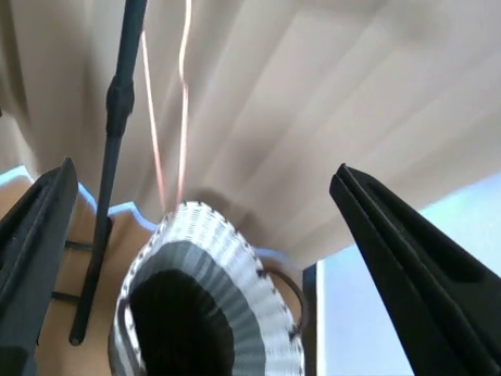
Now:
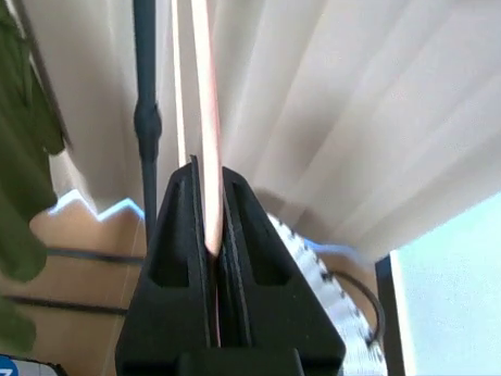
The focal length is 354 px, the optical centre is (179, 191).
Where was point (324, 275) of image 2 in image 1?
[259, 272]
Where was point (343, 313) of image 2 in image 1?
[272, 309]
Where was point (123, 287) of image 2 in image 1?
[60, 271]
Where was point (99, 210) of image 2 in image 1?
hidden
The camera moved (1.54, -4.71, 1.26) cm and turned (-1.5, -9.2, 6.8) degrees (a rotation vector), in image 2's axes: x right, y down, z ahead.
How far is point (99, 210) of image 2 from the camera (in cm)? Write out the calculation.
Match in image 1: hidden, so can't triangulate
Depth by eye ≈ 113.7 cm
